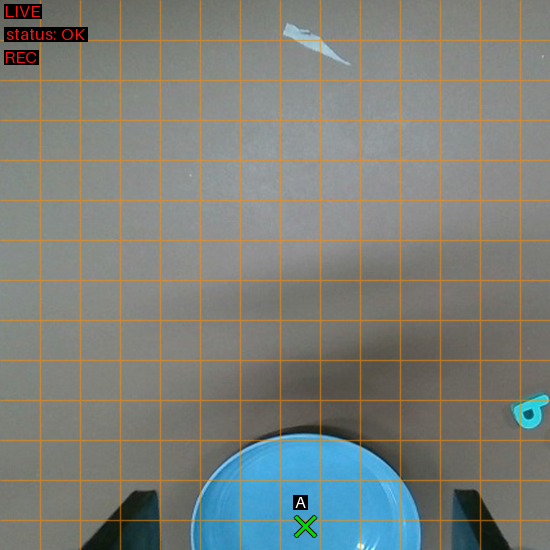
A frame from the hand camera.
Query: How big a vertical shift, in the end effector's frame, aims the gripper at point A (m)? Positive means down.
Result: 0.153
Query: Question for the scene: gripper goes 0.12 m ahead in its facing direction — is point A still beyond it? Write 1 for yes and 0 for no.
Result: 1
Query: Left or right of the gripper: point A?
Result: left
